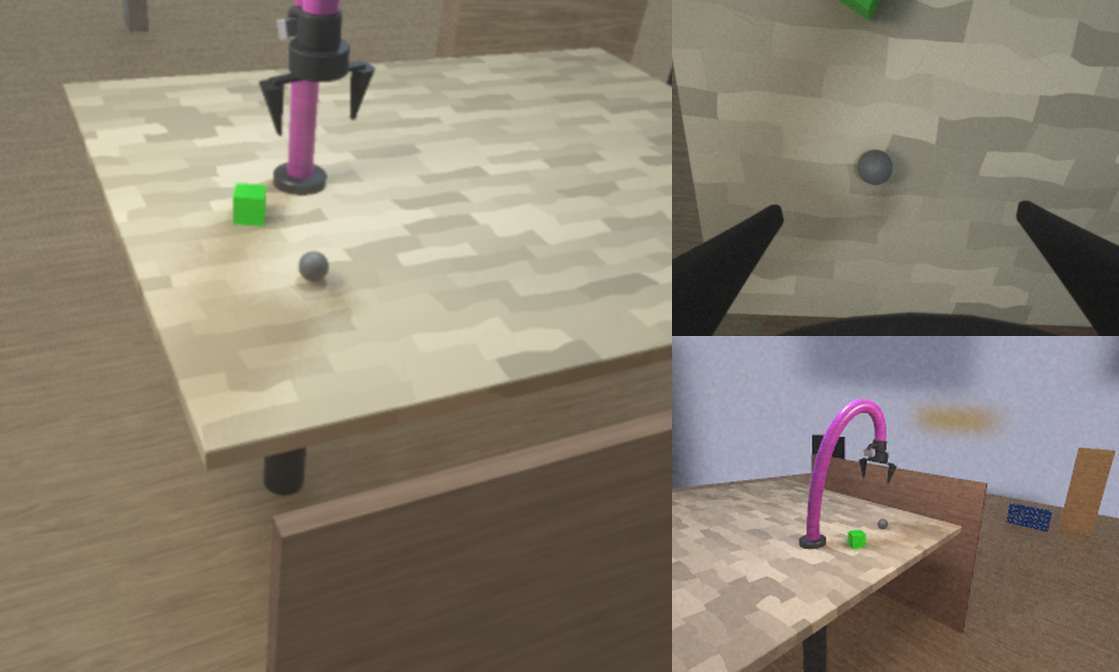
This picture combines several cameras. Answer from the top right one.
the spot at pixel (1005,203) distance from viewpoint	34.6 cm
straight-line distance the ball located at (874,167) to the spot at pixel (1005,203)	20.1 cm
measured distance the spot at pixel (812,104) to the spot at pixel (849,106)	4.3 cm
